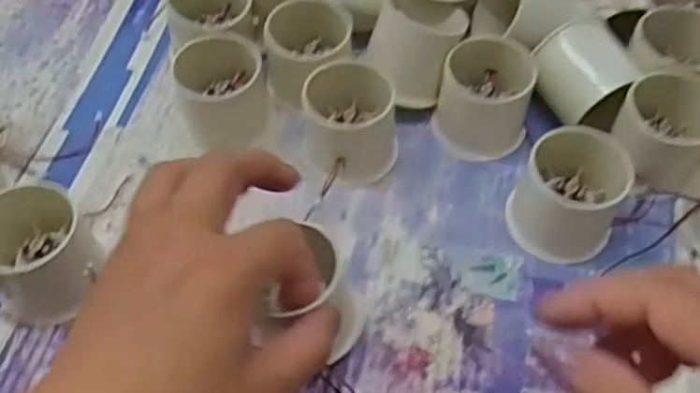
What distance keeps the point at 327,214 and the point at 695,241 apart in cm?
20.0

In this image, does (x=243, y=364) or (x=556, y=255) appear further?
(x=556, y=255)

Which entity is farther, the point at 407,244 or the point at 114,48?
the point at 114,48

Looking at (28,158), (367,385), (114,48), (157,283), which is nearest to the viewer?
(157,283)

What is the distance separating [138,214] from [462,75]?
203mm

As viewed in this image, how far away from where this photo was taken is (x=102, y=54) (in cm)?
45.7

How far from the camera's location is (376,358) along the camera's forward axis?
0.334 metres

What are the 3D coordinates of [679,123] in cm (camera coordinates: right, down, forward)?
(19.2, -4.2, 39.5)

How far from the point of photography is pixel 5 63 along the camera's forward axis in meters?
0.454

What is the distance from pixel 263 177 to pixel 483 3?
0.217 m

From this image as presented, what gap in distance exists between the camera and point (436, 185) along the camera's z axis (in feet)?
1.303

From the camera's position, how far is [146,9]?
475 millimetres

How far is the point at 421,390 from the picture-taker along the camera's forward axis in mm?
325

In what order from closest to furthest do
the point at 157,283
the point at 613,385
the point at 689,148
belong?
the point at 613,385
the point at 157,283
the point at 689,148

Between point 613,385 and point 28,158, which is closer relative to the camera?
point 613,385

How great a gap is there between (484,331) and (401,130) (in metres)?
0.138

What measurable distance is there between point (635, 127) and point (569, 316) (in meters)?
0.180

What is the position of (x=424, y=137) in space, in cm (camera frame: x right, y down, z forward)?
(4.6, -3.6, 41.7)

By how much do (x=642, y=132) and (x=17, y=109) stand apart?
1.227ft

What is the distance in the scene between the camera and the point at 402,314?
1.139 ft

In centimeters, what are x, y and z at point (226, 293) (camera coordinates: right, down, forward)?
(-4.4, 3.5, 24.2)

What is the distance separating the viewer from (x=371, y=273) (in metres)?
0.362

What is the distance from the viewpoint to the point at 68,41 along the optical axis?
463mm
